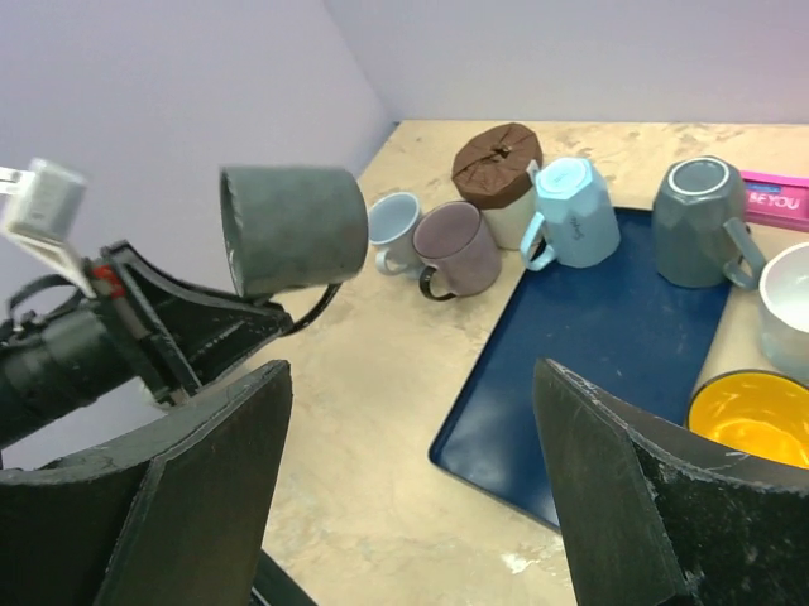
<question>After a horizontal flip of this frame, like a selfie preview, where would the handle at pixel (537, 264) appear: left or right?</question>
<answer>Left.</answer>
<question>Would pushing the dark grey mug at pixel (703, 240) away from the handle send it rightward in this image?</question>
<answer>Yes.</answer>
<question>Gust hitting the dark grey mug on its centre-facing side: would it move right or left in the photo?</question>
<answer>Right.</answer>
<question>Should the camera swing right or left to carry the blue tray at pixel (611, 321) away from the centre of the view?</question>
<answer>Left.</answer>
